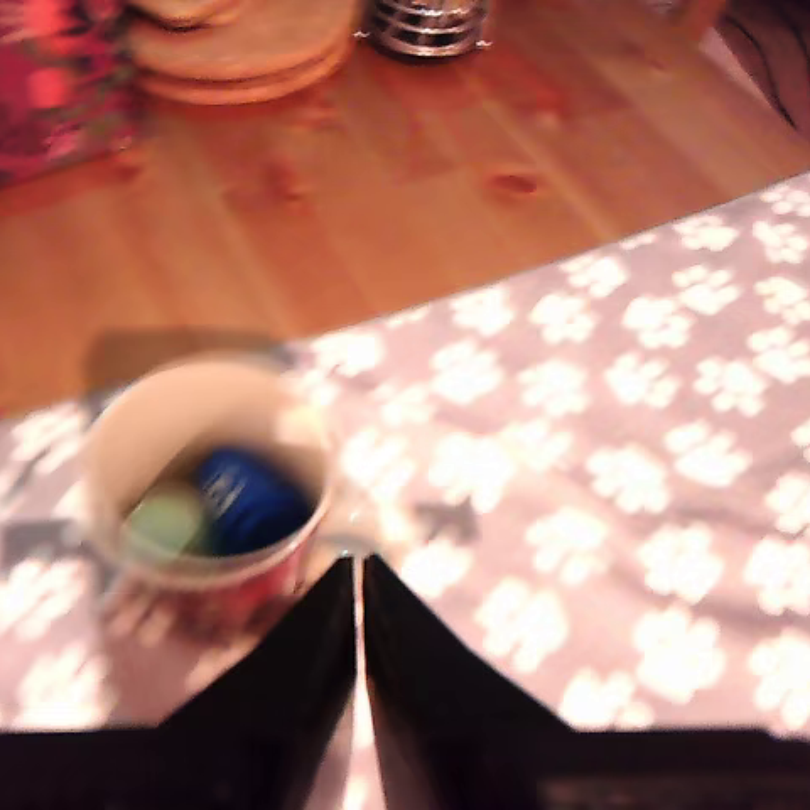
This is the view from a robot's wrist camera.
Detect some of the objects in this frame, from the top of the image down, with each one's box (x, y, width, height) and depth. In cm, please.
1. round wooden board: [128, 0, 231, 81]; 47.0 cm
2. round wooden board: [138, 35, 216, 71]; 47.5 cm
3. white paper cup: [83, 354, 253, 274]; 27.9 cm
4. green ball: [127, 484, 79, 71]; 27.6 cm

